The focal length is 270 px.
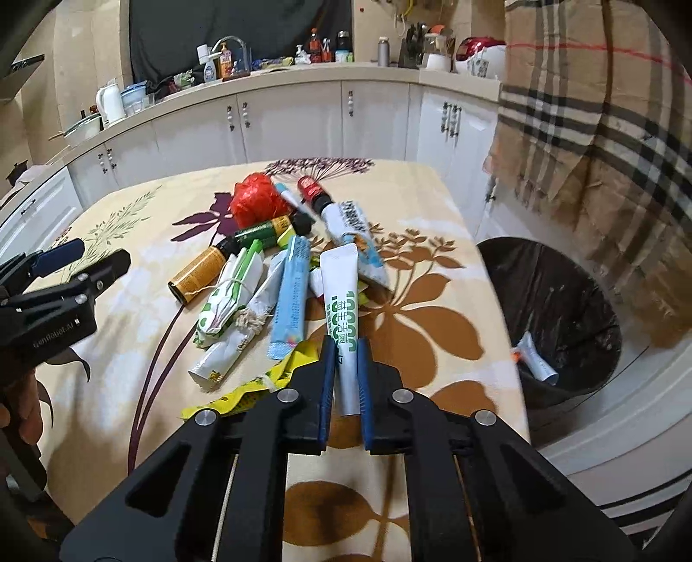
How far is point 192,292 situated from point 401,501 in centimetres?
19.9

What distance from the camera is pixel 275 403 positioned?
0.072m

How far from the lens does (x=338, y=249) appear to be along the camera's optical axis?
0.521ft

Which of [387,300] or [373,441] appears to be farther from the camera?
[387,300]

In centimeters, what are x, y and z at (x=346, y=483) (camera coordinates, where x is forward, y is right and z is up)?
(10.3, -0.1, -10.1)

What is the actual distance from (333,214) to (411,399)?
18.5cm

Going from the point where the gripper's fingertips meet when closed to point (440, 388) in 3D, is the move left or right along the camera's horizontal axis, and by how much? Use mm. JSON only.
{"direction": "right", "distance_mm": 53}

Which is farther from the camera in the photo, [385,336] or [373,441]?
[385,336]

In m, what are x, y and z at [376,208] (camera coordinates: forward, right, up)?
(0.279, 0.031, 0.075)

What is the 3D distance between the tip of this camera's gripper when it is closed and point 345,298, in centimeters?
2.8

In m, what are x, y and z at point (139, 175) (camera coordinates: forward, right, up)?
(0.959, -1.039, 0.518)

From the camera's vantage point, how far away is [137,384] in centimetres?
13.5

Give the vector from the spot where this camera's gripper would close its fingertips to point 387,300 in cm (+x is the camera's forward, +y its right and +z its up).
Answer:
(5.9, 2.8, 2.1)

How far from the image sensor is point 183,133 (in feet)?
2.925

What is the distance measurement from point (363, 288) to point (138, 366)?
17.9cm

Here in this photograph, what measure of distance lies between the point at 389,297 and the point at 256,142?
110.3 cm

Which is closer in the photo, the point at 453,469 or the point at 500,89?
the point at 453,469

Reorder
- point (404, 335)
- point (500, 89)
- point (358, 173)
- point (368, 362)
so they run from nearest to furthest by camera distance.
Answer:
point (368, 362)
point (404, 335)
point (358, 173)
point (500, 89)

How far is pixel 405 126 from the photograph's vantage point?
1.037 meters

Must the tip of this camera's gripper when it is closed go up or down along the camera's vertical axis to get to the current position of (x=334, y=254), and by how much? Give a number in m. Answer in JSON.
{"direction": "up", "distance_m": 0.051}

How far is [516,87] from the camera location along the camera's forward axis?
0.367 meters

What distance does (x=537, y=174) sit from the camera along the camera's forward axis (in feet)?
1.285

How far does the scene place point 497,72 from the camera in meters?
0.656

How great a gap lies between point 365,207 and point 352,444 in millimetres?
230

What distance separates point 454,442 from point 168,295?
0.767 ft

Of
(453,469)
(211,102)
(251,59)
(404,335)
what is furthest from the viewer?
(251,59)

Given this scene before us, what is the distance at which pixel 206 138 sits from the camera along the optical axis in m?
0.940
